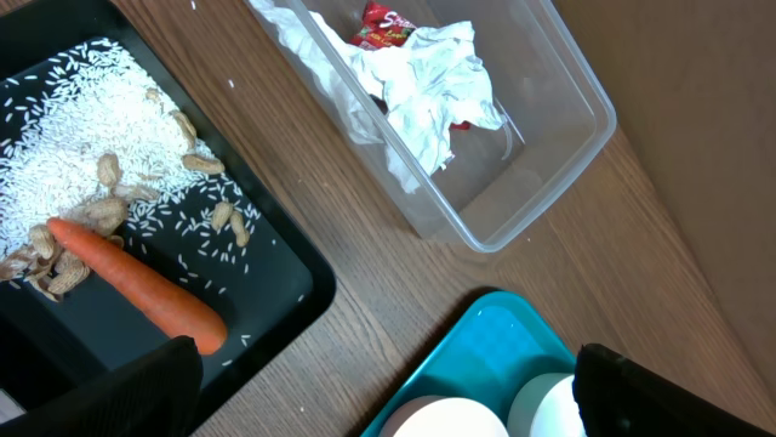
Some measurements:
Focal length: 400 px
sideways move needed to align with the teal serving tray @ (x=500, y=347)?
[a] 109 mm to the left
[b] 109 mm to the right
Answer:
b
Should the TCP slide left or right to align with the carrot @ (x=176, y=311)?
[a] left
[b] right
Answer:
a
How far should you strafe to line up with the black tray @ (x=68, y=340)?
[a] 217 mm to the right
[b] 217 mm to the left
Answer:
b
